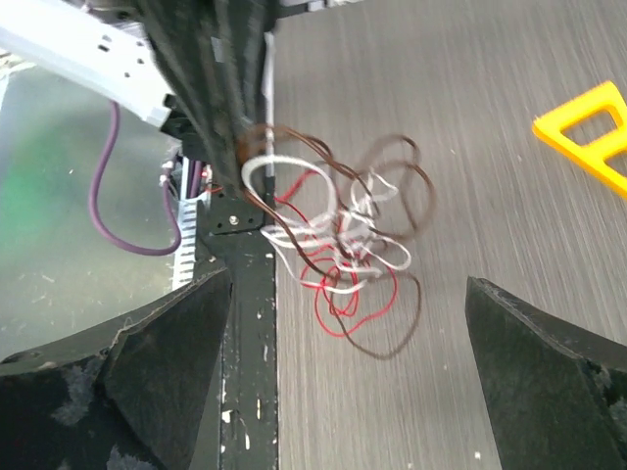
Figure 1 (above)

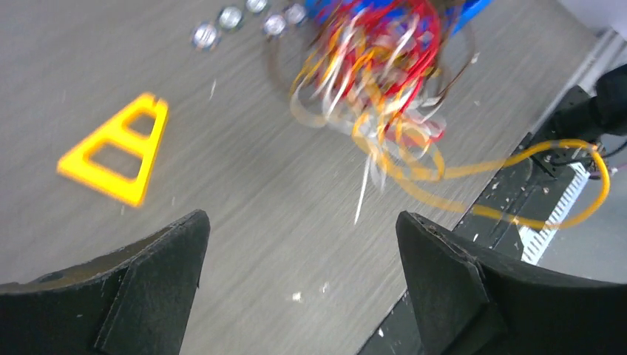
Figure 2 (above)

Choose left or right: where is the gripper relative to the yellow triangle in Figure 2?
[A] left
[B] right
B
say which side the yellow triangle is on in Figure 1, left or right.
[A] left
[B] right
B
